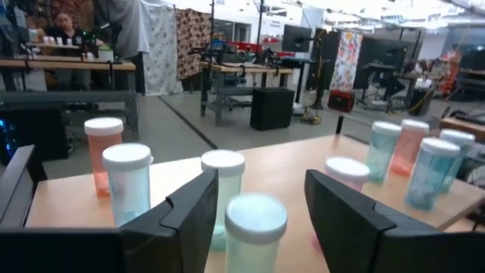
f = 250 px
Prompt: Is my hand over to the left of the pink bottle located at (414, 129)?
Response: Yes.

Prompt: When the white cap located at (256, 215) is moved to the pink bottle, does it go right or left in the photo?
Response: Right.

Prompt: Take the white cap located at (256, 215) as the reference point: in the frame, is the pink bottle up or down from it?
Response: Up.

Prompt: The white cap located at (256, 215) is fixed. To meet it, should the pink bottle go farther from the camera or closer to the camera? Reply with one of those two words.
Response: Closer.

